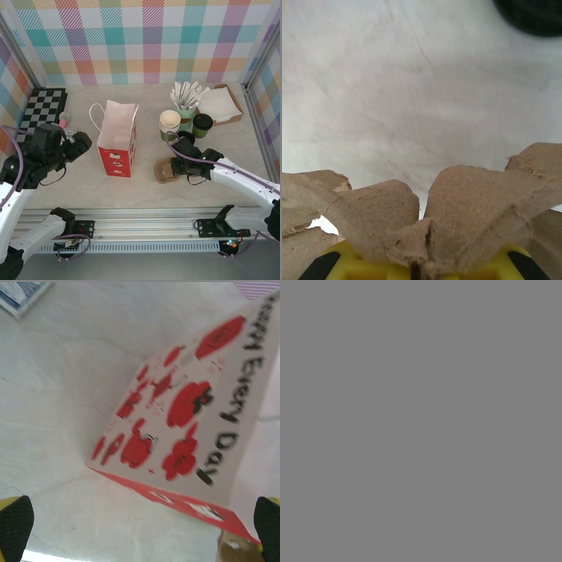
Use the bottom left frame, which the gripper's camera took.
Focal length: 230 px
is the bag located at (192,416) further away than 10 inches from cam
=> Nope
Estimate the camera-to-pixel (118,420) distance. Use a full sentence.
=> In this image, the depth of pixel (118,420) is roughly 13.9 inches.
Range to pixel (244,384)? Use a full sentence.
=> In camera coordinates, pixel (244,384) has a depth of 6.9 inches.
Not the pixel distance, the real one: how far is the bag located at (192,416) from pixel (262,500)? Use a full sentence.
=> The real-world distance between the bag located at (192,416) and pixel (262,500) is approximately 4.7 inches.
